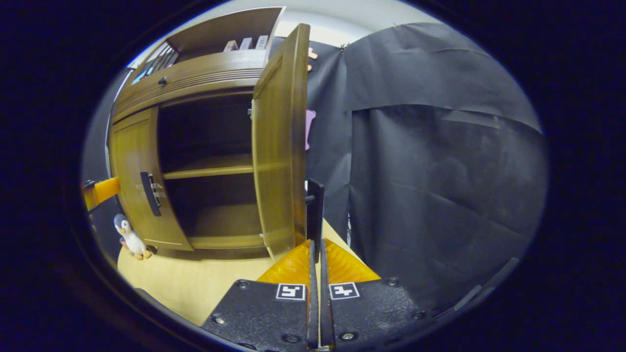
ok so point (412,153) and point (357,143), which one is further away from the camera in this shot Point (357,143) is deeper.
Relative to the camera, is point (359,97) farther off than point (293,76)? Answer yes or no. yes
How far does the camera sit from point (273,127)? The depth is 155 mm.
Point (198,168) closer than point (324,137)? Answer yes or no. yes
